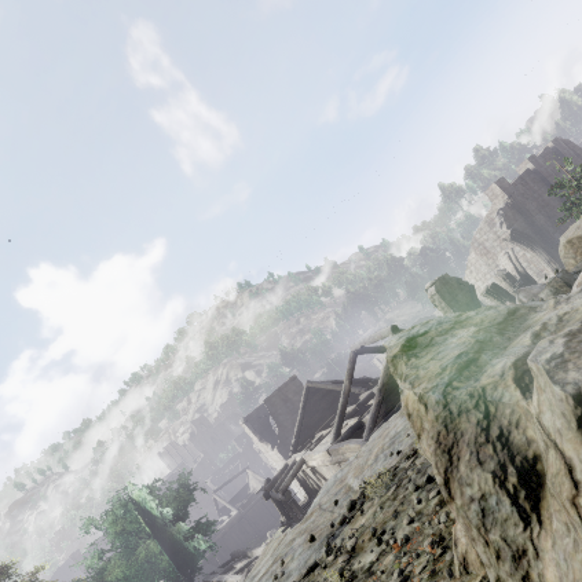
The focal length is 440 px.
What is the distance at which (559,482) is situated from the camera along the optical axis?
1241 mm

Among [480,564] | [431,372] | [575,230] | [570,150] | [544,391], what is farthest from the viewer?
[570,150]

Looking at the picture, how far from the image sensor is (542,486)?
1503 mm

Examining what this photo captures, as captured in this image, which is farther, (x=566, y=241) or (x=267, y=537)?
(x=267, y=537)

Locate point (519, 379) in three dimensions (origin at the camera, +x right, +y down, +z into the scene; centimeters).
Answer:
(91, 36, 171)

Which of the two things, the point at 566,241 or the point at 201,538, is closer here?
the point at 566,241

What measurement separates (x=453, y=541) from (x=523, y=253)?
3803cm

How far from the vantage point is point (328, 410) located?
31998 millimetres

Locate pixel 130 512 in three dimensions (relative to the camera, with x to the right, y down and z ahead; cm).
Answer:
(-1100, 1531, 2913)

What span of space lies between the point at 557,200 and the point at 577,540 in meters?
41.7

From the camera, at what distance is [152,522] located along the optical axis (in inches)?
1100

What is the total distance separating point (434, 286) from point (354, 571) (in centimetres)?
2329

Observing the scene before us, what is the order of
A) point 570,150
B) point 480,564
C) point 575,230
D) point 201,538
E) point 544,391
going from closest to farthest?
point 544,391 < point 480,564 < point 575,230 < point 201,538 < point 570,150

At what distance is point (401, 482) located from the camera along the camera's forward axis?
4788mm

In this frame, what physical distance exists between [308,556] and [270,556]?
4.03 feet

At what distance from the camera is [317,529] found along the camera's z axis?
19.6ft

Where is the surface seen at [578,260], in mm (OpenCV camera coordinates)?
(5072, -487, 7698)

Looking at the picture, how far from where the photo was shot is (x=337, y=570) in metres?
3.72

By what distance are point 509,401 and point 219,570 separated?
1109 inches

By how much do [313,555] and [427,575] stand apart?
2957 millimetres

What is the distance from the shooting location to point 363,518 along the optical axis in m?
4.69

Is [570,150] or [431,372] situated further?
[570,150]

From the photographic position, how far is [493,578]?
155 cm
